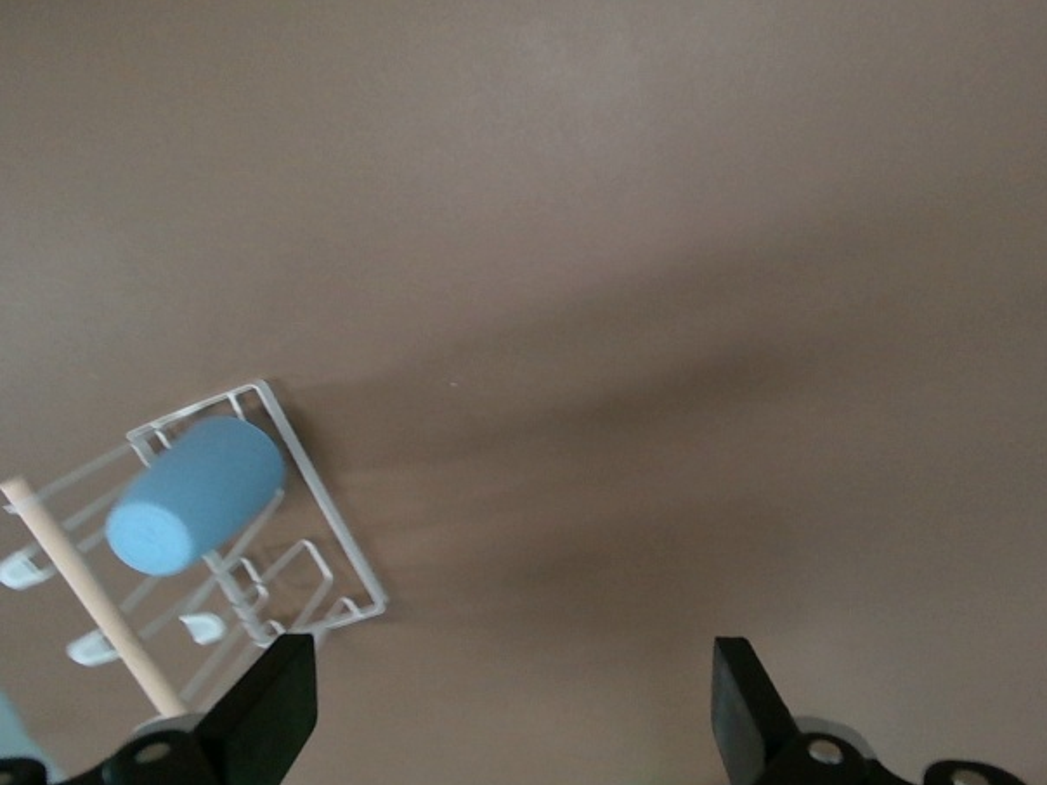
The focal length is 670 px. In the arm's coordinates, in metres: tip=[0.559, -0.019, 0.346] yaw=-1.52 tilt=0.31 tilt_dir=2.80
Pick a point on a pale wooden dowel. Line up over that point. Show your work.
Pale wooden dowel: pixel (97, 602)
Spot straight below the gripper: (603, 301)
Error right in the picture: about -0.303 m
Error up in the picture: about -0.150 m
Picture right, in the arm's axes = (cos(yaw), sin(yaw)) = (cos(-1.52), sin(-1.52)) = (0.051, -0.999)
Picture up, in the arm's axes = (-sin(yaw), cos(yaw)) = (0.999, 0.051)
Move = error right * picture right + error up * picture up = -0.303 * (0.051, -0.999) + (-0.150) * (0.999, 0.051) = (-0.165, 0.295) m
Target = tip + move = (0.559, -0.019) + (-0.165, 0.295) = (0.394, 0.276) m
Distance to move = sqrt((-0.165)^2 + 0.295^2) = 0.338 m
Lined up before moving (within 0.02 m)? 0.338 >= 0.02, so no
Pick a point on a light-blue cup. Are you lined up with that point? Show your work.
Light-blue cup: pixel (196, 496)
Spot straight below the gripper: (603, 301)
Error right in the picture: about -0.254 m
Error up in the picture: about -0.098 m
Picture right, in the arm's axes = (cos(yaw), sin(yaw)) = (cos(-1.52), sin(-1.52)) = (0.051, -0.999)
Picture up, in the arm's axes = (-sin(yaw), cos(yaw)) = (0.999, 0.051)
Move = error right * picture right + error up * picture up = -0.254 * (0.051, -0.999) + (-0.098) * (0.999, 0.051) = (-0.111, 0.249) m
Target = tip + move = (0.559, -0.019) + (-0.111, 0.249) = (0.448, 0.230) m
Distance to move = sqrt((-0.111)^2 + 0.249^2) = 0.273 m
Lined up (within 0.02 m)? 0.273 >= 0.02, so no
